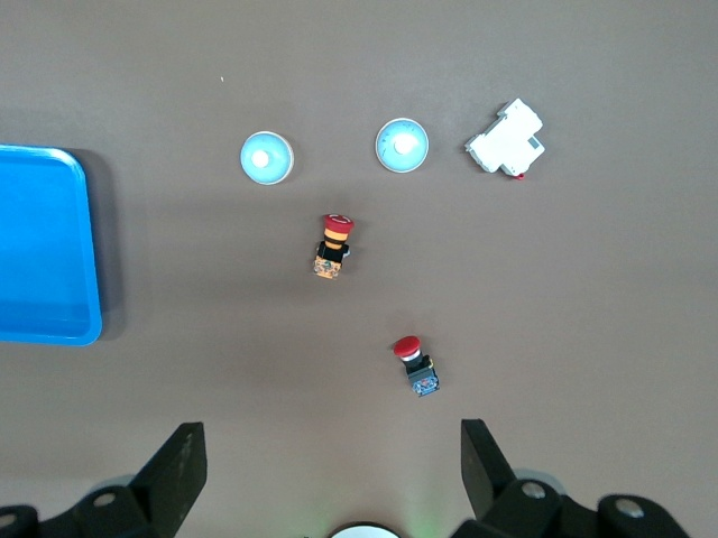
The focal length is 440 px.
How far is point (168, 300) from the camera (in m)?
0.599
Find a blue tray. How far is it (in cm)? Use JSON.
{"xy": [48, 277], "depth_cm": 59.5}
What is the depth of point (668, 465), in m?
0.639
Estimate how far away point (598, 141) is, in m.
0.520
